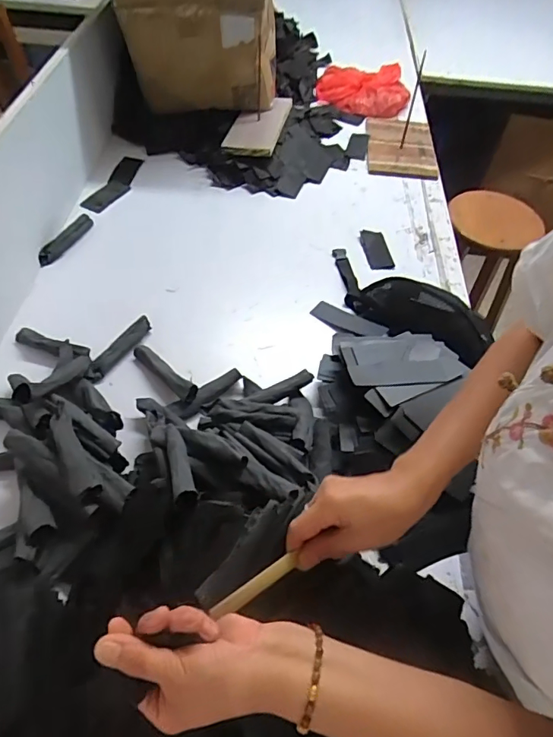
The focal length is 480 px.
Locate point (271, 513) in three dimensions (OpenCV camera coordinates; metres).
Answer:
(-0.005, 0.160, 0.530)

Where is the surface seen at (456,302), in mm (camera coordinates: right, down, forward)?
(339, -125, 901)

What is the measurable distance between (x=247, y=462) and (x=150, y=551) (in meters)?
0.16

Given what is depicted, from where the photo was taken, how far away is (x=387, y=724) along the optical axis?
0.33m

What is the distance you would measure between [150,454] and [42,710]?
1.074 feet

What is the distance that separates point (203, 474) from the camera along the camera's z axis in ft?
2.15

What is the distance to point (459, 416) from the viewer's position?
1.549 ft

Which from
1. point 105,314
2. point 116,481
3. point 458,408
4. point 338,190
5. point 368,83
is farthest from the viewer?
point 368,83

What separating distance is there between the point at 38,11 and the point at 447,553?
229.5 cm

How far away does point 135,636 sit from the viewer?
1.145ft

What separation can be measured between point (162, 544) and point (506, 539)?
16.04 inches

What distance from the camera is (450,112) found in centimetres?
173.9

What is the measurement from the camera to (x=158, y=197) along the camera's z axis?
1.16m

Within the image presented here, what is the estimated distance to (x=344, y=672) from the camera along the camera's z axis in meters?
0.34

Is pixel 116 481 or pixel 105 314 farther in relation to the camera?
pixel 105 314

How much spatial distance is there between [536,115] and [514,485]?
1982 millimetres

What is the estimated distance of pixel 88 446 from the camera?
682 mm

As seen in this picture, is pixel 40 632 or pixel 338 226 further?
pixel 338 226

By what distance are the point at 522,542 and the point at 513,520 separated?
1.5 cm

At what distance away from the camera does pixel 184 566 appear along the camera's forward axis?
0.56 m

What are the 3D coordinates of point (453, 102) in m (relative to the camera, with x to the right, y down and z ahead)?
(0.632, -0.950, 1.715)

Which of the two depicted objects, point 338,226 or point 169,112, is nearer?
point 338,226

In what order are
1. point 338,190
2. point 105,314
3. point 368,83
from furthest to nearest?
point 368,83 > point 338,190 > point 105,314
